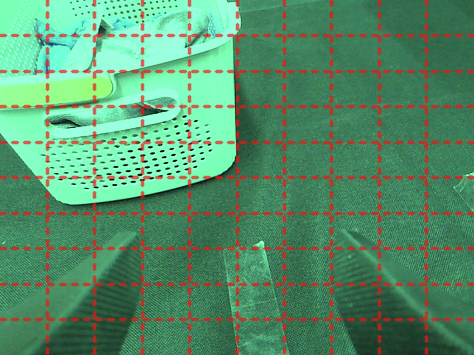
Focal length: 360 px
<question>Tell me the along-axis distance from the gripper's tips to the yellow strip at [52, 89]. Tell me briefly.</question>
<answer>7.3 inches from the fingertips.</answer>
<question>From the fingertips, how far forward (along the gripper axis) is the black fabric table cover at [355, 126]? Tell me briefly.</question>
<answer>15.0 inches ahead.</answer>
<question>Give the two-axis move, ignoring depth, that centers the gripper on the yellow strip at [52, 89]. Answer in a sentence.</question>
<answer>That's 5.5 inches left and 0.9 inches up.</answer>
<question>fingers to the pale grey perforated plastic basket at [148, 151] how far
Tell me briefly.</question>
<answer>Estimated at 10.8 inches.</answer>
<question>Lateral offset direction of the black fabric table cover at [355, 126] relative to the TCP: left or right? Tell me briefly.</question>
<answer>Should be right.</answer>
